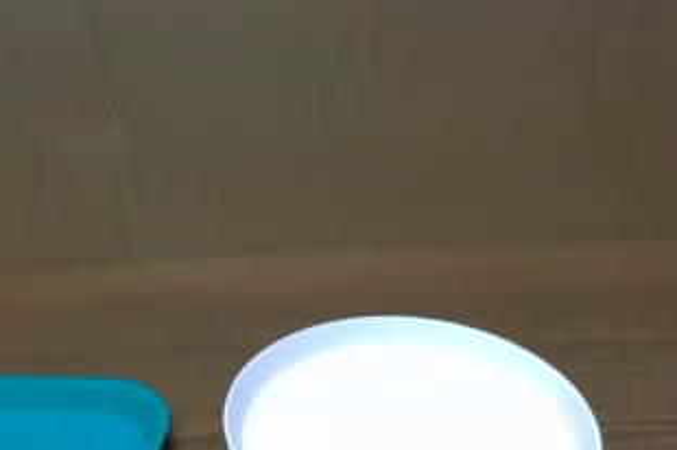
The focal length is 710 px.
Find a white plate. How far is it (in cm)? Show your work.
Position in the image: (413, 437)
Opposite edges: (228, 442), (599, 442)
Size in the image = 599 - 228 = 371 px
True size ≈ 18.1 cm
Distance from the camera = focal length * true size / size in the image = 710 * 18.1 / 371 = 34.6 cm
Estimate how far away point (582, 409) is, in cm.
35.7
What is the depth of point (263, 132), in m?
0.59
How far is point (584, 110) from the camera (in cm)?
55.8
